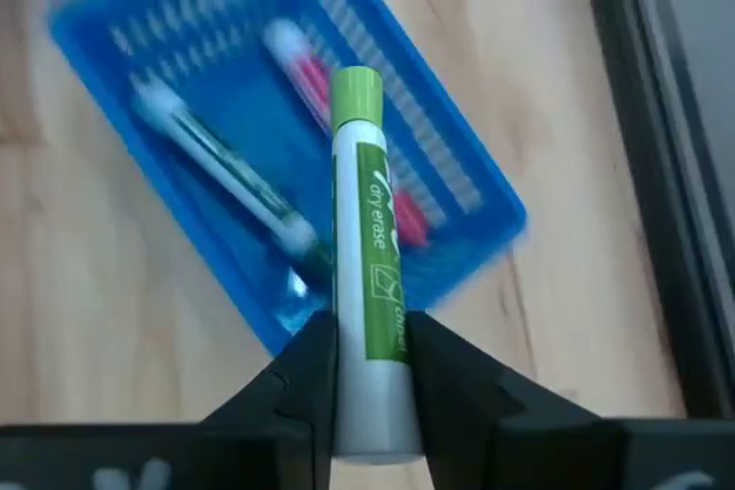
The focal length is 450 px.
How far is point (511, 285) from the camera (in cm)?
23.6
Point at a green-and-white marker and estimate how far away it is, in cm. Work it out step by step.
Location: (223, 164)
Edge pixels: (136, 78), (325, 272)
Size in pixels = √((325 - 136)² + (272 - 78)²) = 271 px
Actual size ≈ 11.0 cm
Depth = focal length · actual size / size in pixels = 450 · 11.0 / 271 = 18.3 cm
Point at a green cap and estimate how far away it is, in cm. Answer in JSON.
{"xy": [357, 99], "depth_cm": 12.4}
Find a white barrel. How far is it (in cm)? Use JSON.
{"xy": [370, 365], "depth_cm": 8.7}
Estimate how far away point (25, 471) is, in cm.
3.7
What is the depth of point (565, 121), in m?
0.265
